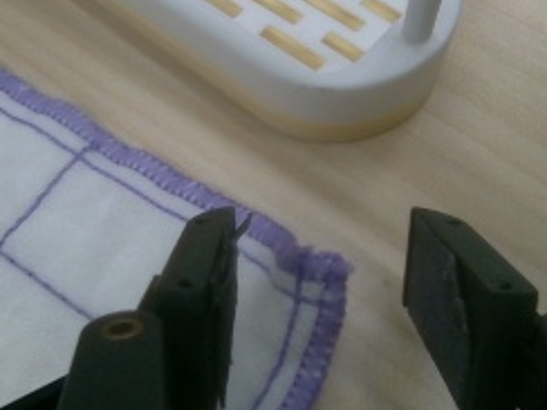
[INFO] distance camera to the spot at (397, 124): 5.6 in
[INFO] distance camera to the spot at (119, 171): 5.6 in
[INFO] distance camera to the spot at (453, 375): 3.1 in
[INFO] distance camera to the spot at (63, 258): 5.2 in
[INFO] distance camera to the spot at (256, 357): 4.7 in
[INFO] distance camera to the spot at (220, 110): 5.8 in
